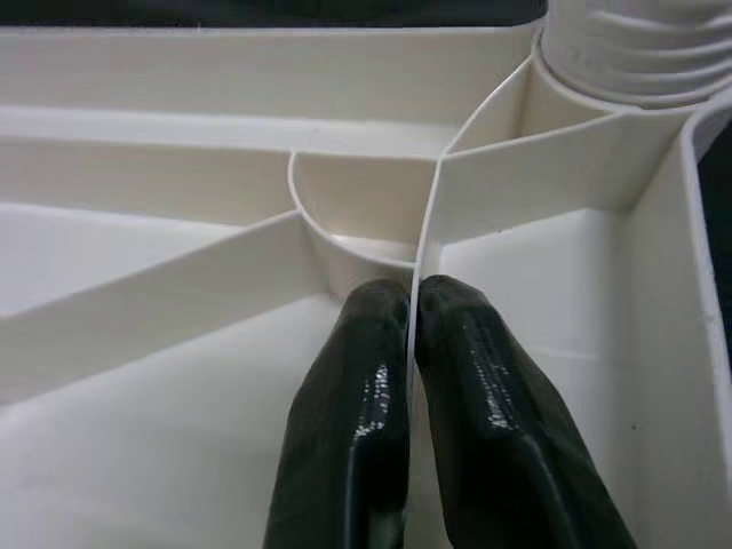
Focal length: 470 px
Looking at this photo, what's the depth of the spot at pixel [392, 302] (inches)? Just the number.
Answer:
3.1
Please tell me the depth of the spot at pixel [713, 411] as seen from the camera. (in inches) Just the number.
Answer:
2.8
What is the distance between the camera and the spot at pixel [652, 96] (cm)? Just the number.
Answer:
10.3
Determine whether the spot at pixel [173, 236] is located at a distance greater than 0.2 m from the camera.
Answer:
Nope
